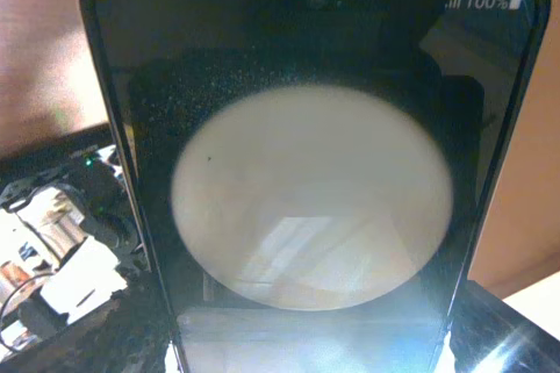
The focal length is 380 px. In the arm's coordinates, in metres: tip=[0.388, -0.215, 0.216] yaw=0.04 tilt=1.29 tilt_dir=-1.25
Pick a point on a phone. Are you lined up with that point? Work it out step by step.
Phone: pixel (314, 77)
Where the gripper would land if lowered vertically: (312, 297)
Offset right in the image ~ 0.035 m
Offset up in the image ~ 0.027 m
Image right, in the arm's axes = (cos(yaw), sin(yaw)) = (cos(0.04), sin(0.04)) = (0.999, 0.040)
Image up, in the arm's axes = (-sin(yaw), cos(yaw)) = (-0.040, 0.999)
Move = offset right * image right + offset up * image up = 0.035 * (0.999, 0.040) + 0.027 * (-0.040, 0.999) = (0.034, 0.028) m
Goal = tip + move = (0.388, -0.215) + (0.034, 0.028) = (0.422, -0.187) m
Distance to move = sqrt(0.034**2 + 0.028**2) = 0.044 m
Lined up (within 0.02 m)? 0.044 >= 0.02, so no
